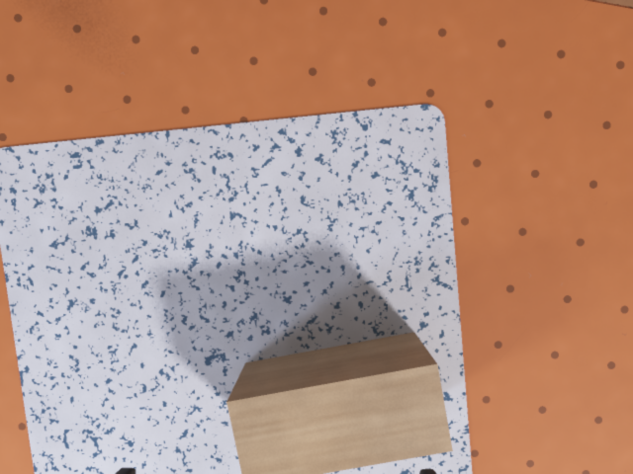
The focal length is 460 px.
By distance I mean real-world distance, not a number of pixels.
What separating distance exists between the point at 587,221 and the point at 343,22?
0.605ft

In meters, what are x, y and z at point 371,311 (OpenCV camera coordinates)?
(0.033, 0.045, 0.275)

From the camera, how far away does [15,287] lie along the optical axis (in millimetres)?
276

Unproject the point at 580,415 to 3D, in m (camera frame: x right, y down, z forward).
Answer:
(0.161, 0.109, 0.279)

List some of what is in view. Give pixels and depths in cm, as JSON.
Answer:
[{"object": "block", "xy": [339, 408], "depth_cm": 22.2}]

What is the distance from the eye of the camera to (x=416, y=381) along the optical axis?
0.725 feet

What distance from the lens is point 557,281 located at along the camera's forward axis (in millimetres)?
273

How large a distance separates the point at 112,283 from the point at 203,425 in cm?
10.3

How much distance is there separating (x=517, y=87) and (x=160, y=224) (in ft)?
0.735

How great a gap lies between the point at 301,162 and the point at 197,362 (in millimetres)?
137

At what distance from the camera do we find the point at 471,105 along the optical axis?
0.266m

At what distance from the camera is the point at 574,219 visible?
270 mm

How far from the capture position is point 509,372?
27.7cm

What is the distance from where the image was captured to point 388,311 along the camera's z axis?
27.4 centimetres

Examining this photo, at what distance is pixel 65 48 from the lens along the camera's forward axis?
10.49 inches
